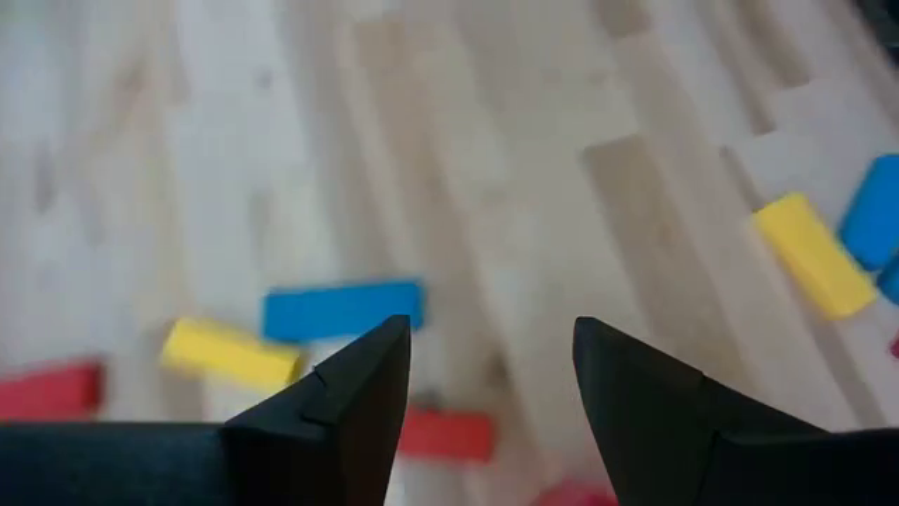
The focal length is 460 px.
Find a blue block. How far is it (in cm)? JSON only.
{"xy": [323, 311], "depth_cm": 26.0}
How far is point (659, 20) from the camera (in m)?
0.324
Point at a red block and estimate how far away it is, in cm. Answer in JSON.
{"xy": [444, 436], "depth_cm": 24.3}
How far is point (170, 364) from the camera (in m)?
0.267
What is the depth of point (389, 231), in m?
0.287
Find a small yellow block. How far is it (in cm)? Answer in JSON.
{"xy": [211, 349], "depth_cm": 25.4}
